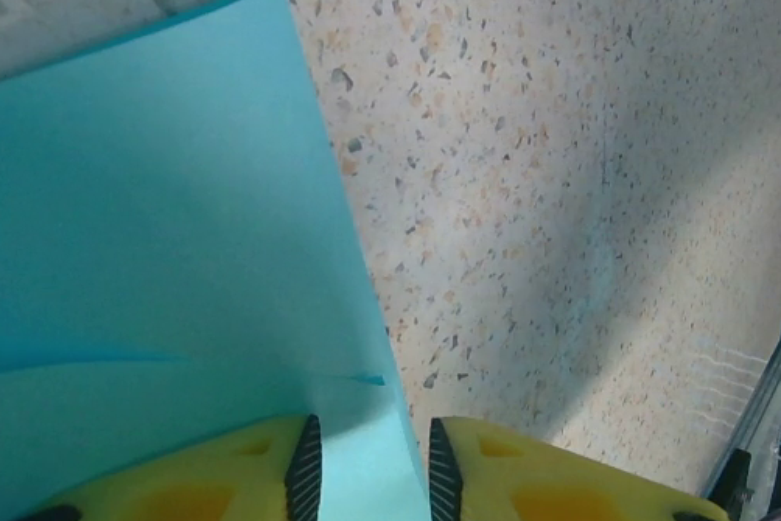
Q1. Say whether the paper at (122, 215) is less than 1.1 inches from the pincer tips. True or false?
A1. False

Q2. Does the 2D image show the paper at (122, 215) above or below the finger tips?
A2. Above

